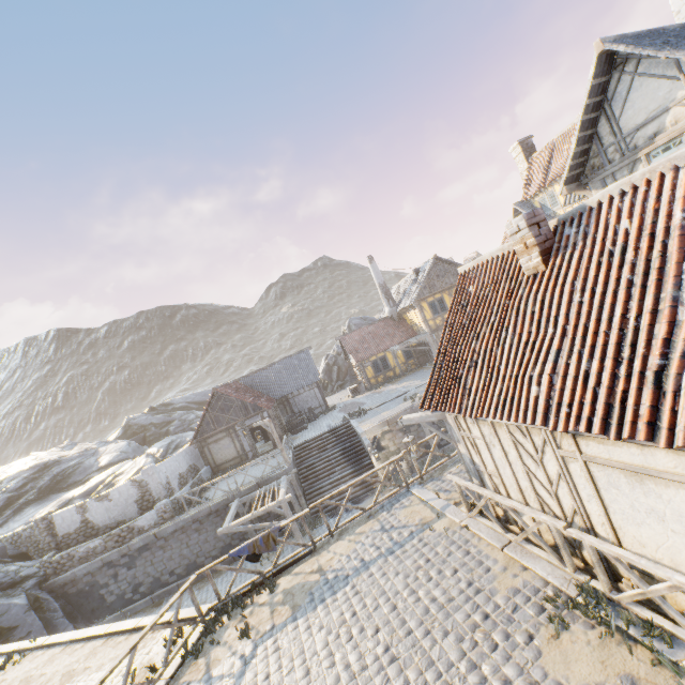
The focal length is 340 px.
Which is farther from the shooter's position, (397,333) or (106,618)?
(397,333)

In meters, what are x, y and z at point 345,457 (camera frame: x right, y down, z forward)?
(0.17, 7.45, 22.17)

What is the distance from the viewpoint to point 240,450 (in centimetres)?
2530

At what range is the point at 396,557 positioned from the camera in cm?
856

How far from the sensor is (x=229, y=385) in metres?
27.6

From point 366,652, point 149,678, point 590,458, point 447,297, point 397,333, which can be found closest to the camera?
point 590,458

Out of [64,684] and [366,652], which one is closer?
[366,652]

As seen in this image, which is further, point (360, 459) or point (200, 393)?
point (200, 393)

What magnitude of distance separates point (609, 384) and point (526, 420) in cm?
145

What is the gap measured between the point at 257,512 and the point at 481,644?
12463mm

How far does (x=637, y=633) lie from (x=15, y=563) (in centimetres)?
2691

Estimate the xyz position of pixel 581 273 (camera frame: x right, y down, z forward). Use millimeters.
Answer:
(4142, -1195, 5930)

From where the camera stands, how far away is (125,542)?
18.8m

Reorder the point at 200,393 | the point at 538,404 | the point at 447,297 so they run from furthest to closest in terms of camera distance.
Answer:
the point at 200,393 > the point at 447,297 > the point at 538,404

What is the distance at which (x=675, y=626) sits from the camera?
460cm

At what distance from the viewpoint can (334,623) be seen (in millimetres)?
7375

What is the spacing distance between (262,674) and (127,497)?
1696 centimetres

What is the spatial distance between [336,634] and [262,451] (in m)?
20.7

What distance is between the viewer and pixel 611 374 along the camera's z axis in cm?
476

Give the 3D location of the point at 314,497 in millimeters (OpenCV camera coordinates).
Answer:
(-1705, 9299, 20594)

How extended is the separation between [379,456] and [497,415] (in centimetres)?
1325

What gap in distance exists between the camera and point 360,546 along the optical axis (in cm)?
962

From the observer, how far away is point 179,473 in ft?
72.8
